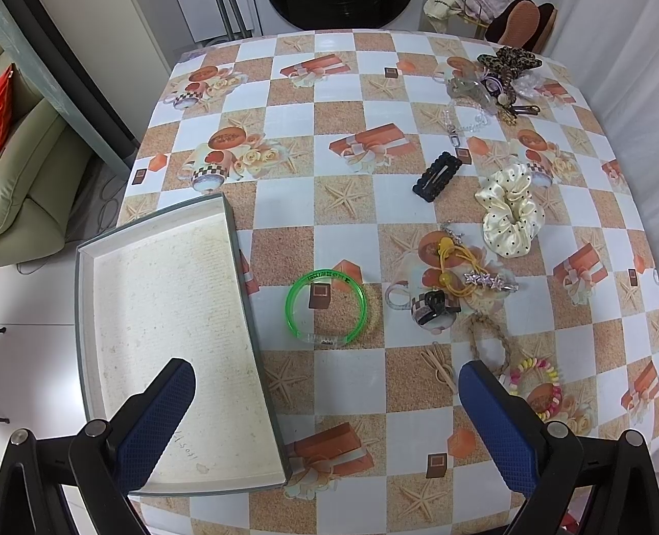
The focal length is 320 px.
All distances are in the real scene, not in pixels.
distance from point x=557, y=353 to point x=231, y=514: 38 cm
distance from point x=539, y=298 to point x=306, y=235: 27 cm
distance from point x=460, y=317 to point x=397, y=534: 23 cm
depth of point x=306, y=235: 33 cm
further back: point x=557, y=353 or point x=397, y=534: Point x=557, y=353
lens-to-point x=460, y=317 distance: 29 cm
